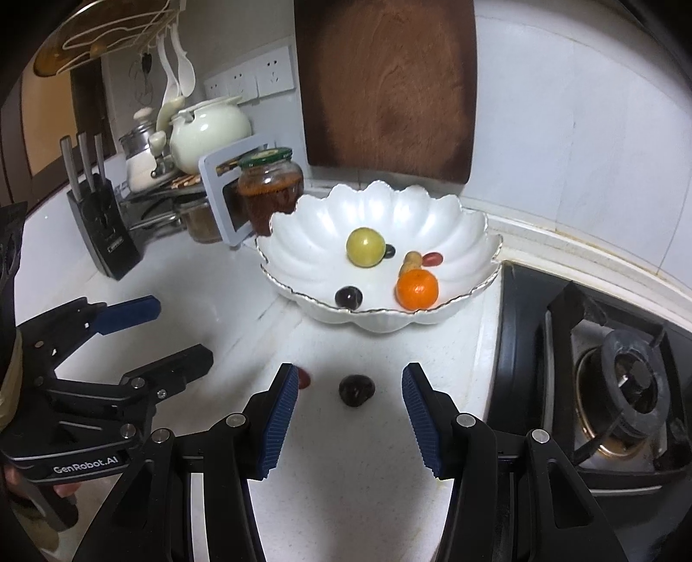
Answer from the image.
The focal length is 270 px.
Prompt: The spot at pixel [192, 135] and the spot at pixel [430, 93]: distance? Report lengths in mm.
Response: 369 mm

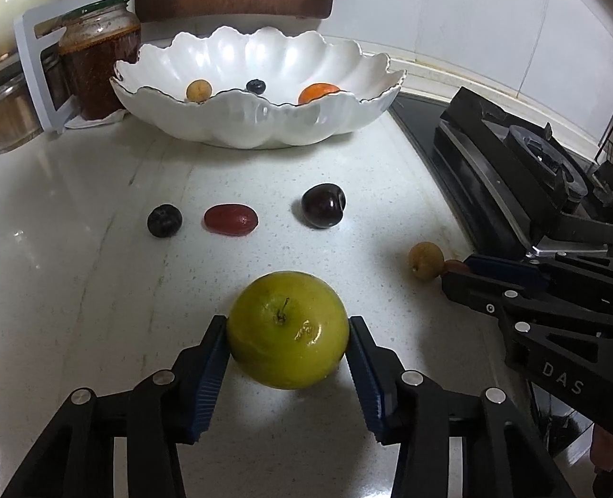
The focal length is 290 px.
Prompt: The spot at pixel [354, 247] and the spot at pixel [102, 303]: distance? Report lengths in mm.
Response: 155 mm

